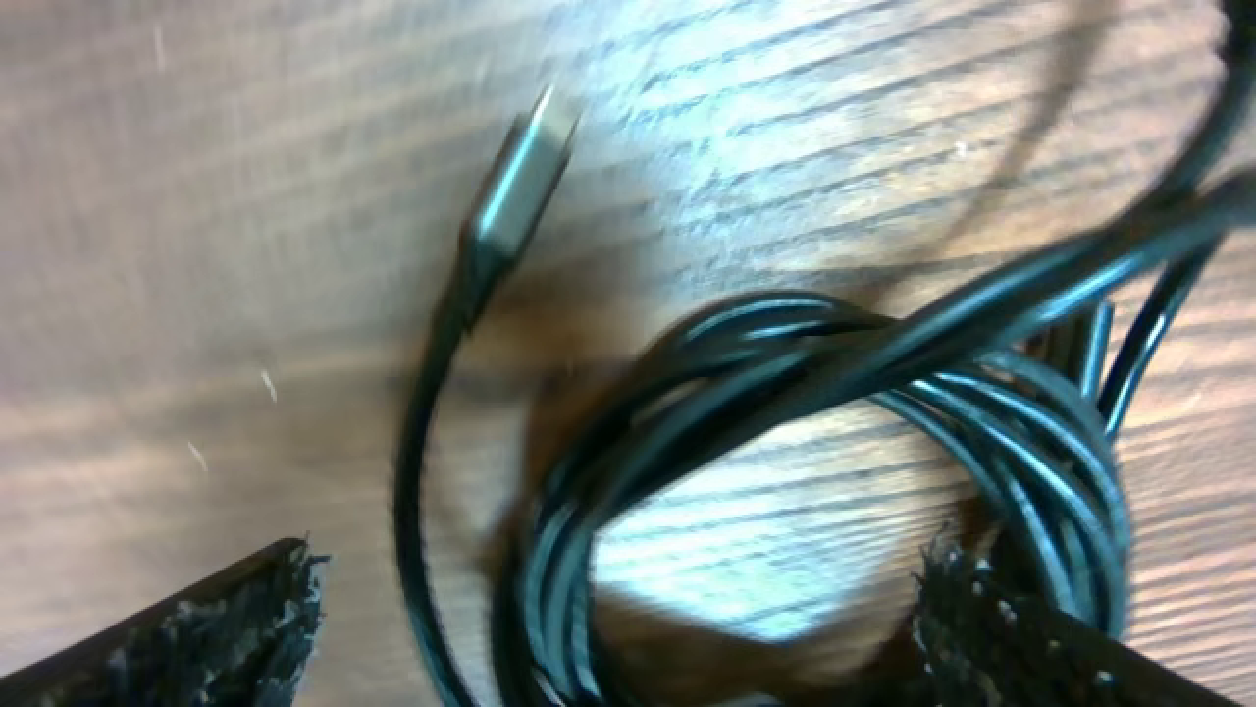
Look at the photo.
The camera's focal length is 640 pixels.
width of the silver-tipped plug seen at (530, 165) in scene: 0.4 inches
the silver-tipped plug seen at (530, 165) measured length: 1.1 inches
